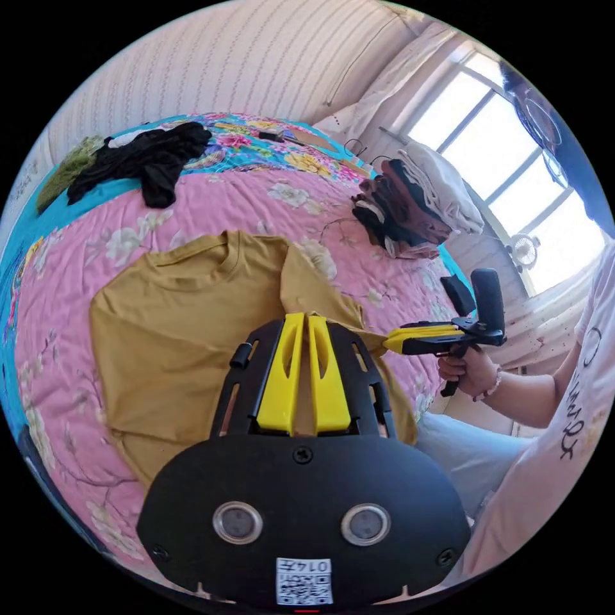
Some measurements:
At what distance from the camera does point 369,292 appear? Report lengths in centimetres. Approximately 39.4 cm.
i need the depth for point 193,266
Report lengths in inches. Approximately 10.2 in.
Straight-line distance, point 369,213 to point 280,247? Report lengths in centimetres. Approximately 34.1 cm.
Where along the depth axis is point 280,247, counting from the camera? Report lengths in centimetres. Approximately 34.4 cm.
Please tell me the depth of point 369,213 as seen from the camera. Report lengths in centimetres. Approximately 49.7 cm.
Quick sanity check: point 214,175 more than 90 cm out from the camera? No.
